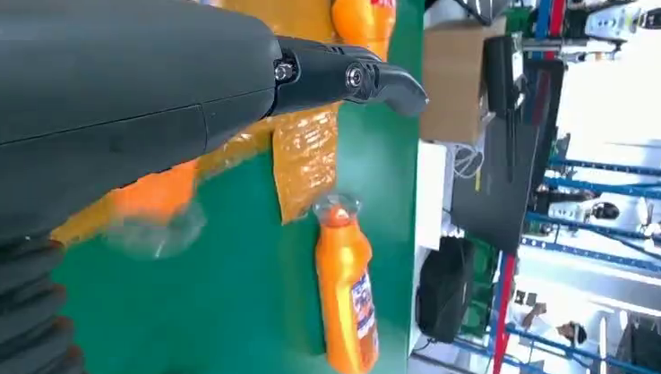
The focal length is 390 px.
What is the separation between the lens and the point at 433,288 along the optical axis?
101.5 cm

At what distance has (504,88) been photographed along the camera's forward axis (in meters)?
0.686

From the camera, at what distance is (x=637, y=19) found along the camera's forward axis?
3.195 m

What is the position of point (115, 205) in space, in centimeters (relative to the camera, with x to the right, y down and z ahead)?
(-16.0, 1.4, 28.1)

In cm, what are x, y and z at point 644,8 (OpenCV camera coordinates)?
(252.0, -143.4, 314.4)

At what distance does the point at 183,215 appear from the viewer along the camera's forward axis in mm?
331

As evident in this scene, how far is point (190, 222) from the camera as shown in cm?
34.0

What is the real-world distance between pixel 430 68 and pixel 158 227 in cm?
60.2

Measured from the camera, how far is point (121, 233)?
28.7cm

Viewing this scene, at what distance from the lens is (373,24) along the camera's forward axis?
1.442 ft

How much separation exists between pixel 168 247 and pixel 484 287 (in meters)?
3.025

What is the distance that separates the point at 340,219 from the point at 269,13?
0.821 ft

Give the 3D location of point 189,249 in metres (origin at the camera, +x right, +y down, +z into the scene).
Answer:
(-0.129, 0.057, 0.348)

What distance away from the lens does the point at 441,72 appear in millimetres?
732

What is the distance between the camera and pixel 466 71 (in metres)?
0.706
